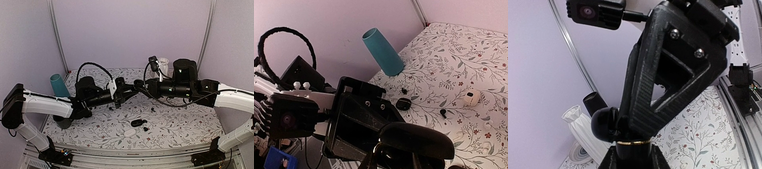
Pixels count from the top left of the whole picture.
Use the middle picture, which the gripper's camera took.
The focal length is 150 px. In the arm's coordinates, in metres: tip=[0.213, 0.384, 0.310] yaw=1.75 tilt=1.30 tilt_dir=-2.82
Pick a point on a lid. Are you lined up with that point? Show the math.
Lid: at (417, 140)
Spot straight below the gripper: (393, 156)
Offset right in the image ≈ 0.023 m
Offset up in the image ≈ 0.002 m
Image right, in the arm's axes = (cos(yaw), sin(yaw)) = (cos(1.75), sin(1.75)) = (-0.178, 0.984)
Image up, in the arm's axes = (-sin(yaw), cos(yaw)) = (-0.984, -0.178)
Move = offset right × image right + offset up × image up = 0.023 × (-0.178, 0.984) + 0.002 × (-0.984, -0.178) = (-0.006, 0.022) m
Target = tip + move = (0.213, 0.384) + (-0.006, 0.022) = (0.207, 0.406) m
Distance to move = √((-0.006)² + 0.022²) = 0.023 m
Lined up (within 0.02 m)? 0.023 ≥ 0.02, so no
